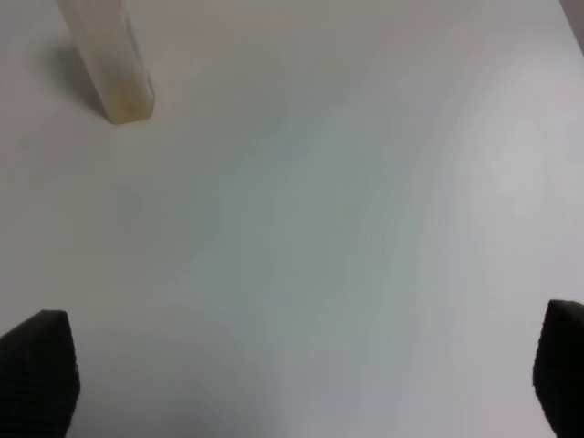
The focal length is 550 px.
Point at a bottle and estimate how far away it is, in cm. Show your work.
Location: (98, 23)
Edge pixels: (85, 65), (137, 47)
Size in pixels = √((137 − 85)² + (65 − 47)²) = 55 px
Physical size ≈ 4.0 cm
Distance = focal length × physical size / size in pixels = 550 × 4.0 / 55 = 40.0 cm
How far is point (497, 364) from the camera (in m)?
0.365
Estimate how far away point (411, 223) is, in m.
0.428
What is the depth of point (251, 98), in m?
0.499
